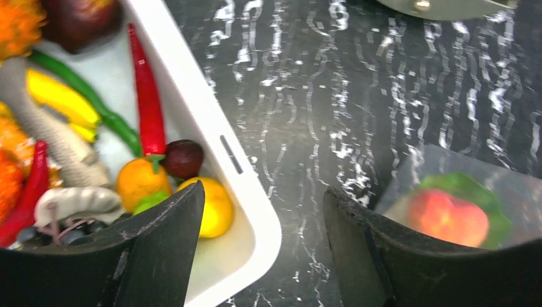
Only counting the approach direction, the grey fish is forward of the fingertip plane by 9.6 cm.
The remaining forward travel before the fingers are even with the red chilli at column 151, row 118 is 15.7 cm.
Seen from the wrist camera, the red chilli at column 151, row 118 is offset from the fingertips by 13.2 cm left.
